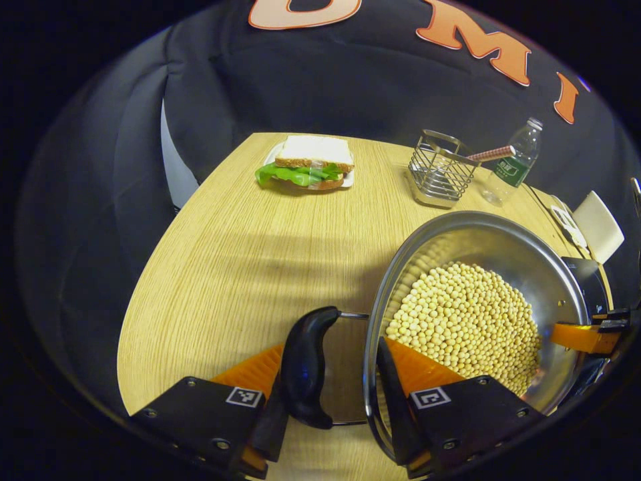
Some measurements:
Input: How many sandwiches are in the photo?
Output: One sandwich.
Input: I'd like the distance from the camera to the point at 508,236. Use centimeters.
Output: About 15.9 cm from the camera.
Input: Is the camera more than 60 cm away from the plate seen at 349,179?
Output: Nope
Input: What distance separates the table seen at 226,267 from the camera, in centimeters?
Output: Roughly 19.8 cm from the viewpoint.
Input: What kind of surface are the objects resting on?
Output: They are on a light wood-grain table with dark fabric behind it.
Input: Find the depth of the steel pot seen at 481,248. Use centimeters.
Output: I'd say 18.0 cm.
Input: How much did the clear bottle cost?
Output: The photo can't tell me that.
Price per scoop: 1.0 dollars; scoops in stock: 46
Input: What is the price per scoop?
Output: 1.0 dollars
